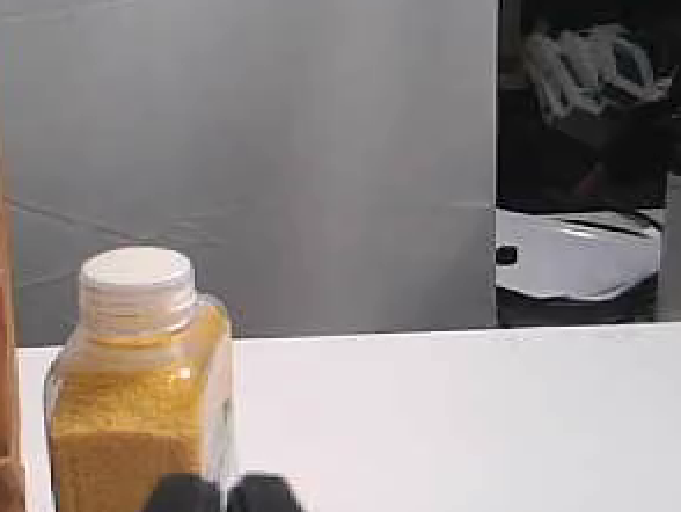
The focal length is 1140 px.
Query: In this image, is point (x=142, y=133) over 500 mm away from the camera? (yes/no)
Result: yes
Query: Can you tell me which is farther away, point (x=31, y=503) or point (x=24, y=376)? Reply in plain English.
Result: Comparing how far point (x=31, y=503) and point (x=24, y=376) are from the camera, the farther is point (x=24, y=376).
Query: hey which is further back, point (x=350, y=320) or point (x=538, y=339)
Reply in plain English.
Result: Of point (x=350, y=320) and point (x=538, y=339), the more remote from the camera is point (x=350, y=320).
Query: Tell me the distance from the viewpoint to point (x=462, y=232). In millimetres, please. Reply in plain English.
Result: In camera coordinates, point (x=462, y=232) has a depth of 996 mm.
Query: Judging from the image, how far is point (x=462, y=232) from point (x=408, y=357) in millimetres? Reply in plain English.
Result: Measured point to point, point (x=462, y=232) and point (x=408, y=357) are 311 mm apart.
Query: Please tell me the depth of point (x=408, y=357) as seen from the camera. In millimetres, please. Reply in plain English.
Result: The depth at point (x=408, y=357) is 702 mm.
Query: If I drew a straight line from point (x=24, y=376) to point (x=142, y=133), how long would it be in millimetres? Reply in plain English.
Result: Measured in 3D, the distance from point (x=24, y=376) to point (x=142, y=133) is 412 mm.
